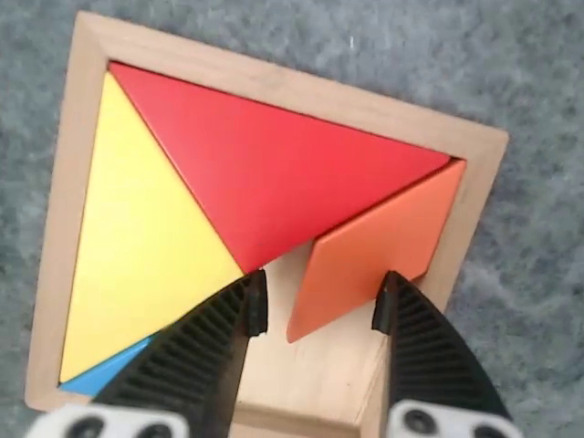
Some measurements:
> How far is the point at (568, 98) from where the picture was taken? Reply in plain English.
0.121 m from the camera.
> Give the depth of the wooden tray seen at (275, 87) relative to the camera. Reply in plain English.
I'd estimate 0.110 m.
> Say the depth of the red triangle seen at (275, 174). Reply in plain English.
Around 0.115 m.
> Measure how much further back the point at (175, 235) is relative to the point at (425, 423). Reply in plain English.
Approximately 0.045 m.
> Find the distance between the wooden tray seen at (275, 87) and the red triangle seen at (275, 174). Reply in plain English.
Estimated: 0.023 m.
